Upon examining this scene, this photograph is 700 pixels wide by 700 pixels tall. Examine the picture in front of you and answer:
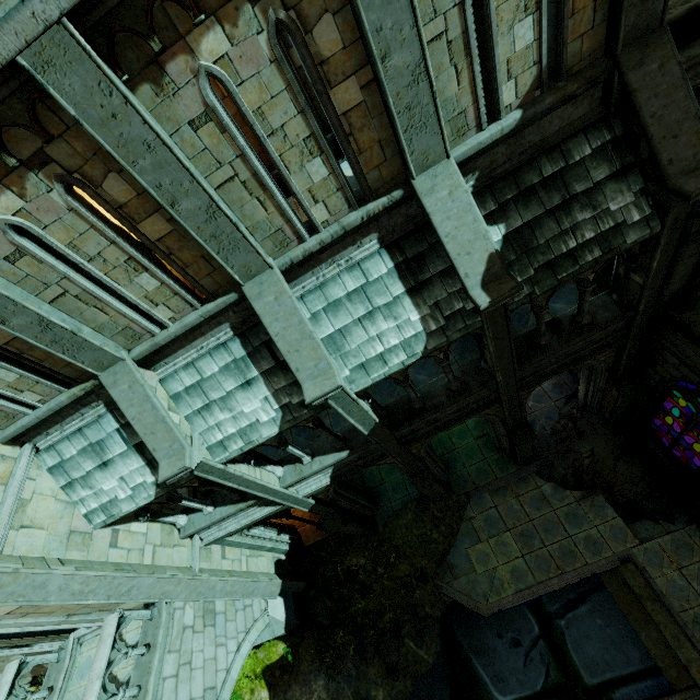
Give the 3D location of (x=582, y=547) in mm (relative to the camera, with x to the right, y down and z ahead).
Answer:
(7175, 6095, 10805)

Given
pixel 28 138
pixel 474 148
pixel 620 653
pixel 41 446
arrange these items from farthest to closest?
pixel 620 653 > pixel 41 446 > pixel 474 148 > pixel 28 138

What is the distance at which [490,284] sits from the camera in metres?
5.53

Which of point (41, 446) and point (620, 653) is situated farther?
point (620, 653)

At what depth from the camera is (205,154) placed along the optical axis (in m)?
4.58

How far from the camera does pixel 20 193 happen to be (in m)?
4.33

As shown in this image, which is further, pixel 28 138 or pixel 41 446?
pixel 41 446

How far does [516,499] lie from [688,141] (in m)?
10.9

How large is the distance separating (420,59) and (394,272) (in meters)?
2.93

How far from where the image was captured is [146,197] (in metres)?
4.75

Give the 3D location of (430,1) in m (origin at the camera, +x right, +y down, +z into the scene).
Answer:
(0.94, -4.08, 4.10)

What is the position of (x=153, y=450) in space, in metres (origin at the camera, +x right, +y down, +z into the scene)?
(-3.69, 1.88, 6.59)

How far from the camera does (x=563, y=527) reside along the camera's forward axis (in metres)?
11.2

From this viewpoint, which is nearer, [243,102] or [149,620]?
[243,102]

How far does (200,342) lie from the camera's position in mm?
6762

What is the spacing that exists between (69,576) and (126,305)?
535 cm

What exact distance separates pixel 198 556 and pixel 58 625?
9.98ft

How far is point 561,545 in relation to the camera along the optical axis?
1105 centimetres

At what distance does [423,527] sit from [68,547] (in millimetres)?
10300

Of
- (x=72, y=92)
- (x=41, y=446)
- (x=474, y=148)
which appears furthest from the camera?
(x=41, y=446)

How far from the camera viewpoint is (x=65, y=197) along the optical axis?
445cm

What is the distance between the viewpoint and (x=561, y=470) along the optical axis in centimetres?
1195

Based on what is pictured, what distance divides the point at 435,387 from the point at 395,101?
6.03 meters
